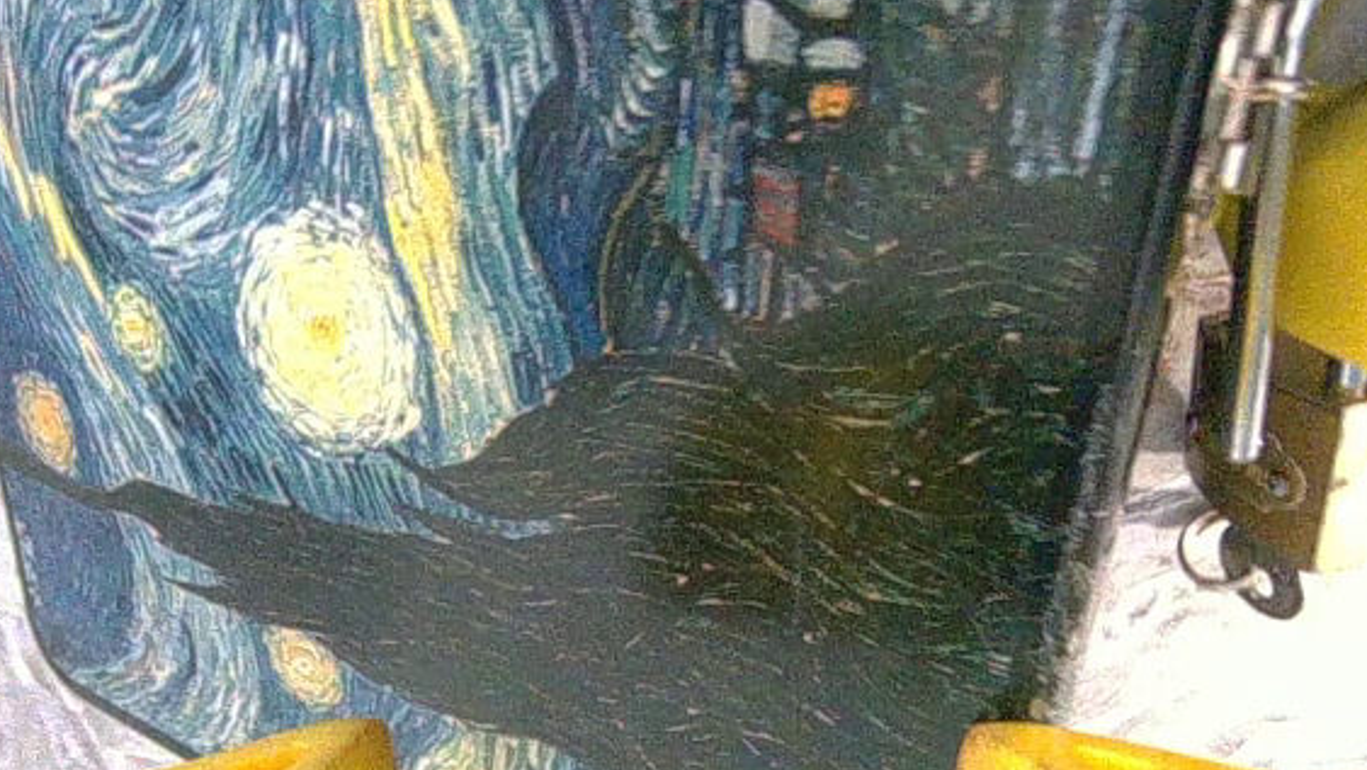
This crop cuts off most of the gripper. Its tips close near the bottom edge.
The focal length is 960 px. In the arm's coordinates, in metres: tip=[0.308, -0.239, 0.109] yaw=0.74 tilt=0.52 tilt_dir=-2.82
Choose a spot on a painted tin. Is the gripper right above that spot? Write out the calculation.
Painted tin: pixel (617, 312)
Going straight down, the gripper lands at: (751, 678)
Gap right in the picture ~ -0.015 m
Gap up in the picture ~ 0.042 m
Picture right, in the arm's axes = (cos(yaw), sin(yaw)) = (cos(0.74), sin(0.74)) = (0.738, 0.674)
Picture up, in the arm's axes = (-sin(yaw), cos(yaw)) = (-0.674, 0.738)
Move = gap right * picture right + gap up * picture up = -0.015 * (0.738, 0.674) + 0.042 * (-0.674, 0.738) = (-0.039, 0.021) m
Target = tip + move = (0.308, -0.239) + (-0.039, 0.021) = (0.269, -0.218) m
Distance to move = sqrt((-0.039)**2 + 0.021**2) = 0.044 m
Lined up (within 0.02 m)? 0.044 >= 0.02, so no
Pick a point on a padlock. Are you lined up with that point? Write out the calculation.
Padlock: pixel (1268, 263)
Going straight down, the gripper lands at: (751, 678)
Gap right in the picture ~ 0.045 m
Gap up in the picture ~ 0.048 m
Picture right, in the arm's axes = (cos(yaw), sin(yaw)) = (cos(0.74), sin(0.74)) = (0.738, 0.674)
Picture up, in the arm's axes = (-sin(yaw), cos(yaw)) = (-0.674, 0.738)
Move = gap right * picture right + gap up * picture up = 0.045 * (0.738, 0.674) + 0.048 * (-0.674, 0.738) = (0.001, 0.066) m
Target = tip + move = (0.308, -0.239) + (0.001, 0.066) = (0.309, -0.173) m
Distance to move = sqrt(0.001**2 + 0.066**2) = 0.066 m
Lined up (within 0.02 m)? 0.066 >= 0.02, so no
